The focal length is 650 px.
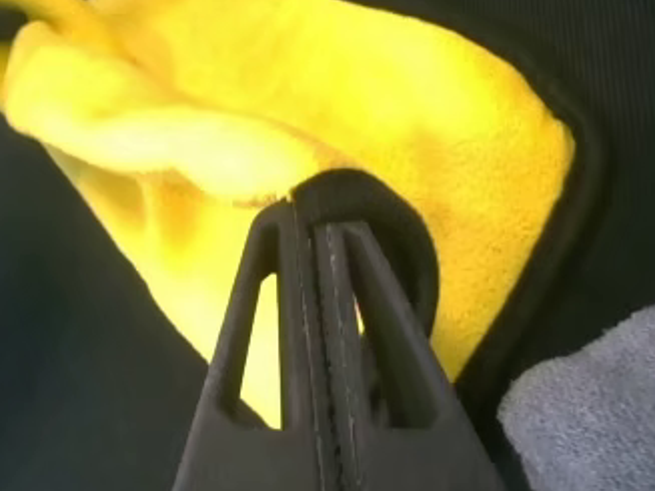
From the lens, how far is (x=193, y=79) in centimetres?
28.6

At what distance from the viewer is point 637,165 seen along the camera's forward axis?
0.676ft

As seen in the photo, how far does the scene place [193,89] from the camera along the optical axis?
11.17 inches

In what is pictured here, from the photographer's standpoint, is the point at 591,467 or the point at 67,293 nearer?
the point at 591,467

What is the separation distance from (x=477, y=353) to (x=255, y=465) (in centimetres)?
13.3

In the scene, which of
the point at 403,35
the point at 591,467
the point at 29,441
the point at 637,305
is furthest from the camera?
the point at 29,441

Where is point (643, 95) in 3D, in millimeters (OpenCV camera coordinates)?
(97, -46, 212)

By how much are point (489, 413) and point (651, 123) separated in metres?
0.10

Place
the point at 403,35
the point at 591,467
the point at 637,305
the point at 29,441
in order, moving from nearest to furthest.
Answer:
the point at 591,467
the point at 637,305
the point at 403,35
the point at 29,441

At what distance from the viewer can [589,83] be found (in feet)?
0.72

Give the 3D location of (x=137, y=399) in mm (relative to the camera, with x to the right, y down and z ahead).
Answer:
(-78, 63, 258)

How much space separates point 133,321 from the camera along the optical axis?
272mm

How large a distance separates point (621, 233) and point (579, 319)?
0.03m

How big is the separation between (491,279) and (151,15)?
212 mm

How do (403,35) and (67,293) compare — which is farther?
(67,293)

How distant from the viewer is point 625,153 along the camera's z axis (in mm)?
208

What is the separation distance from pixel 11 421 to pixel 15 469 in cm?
2.2

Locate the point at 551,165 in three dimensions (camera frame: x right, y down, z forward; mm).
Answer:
(69, -25, 209)

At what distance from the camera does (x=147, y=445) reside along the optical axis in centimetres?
24.9

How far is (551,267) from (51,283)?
22.2 centimetres

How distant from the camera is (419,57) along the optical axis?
0.23 meters

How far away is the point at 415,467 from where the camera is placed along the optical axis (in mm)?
82
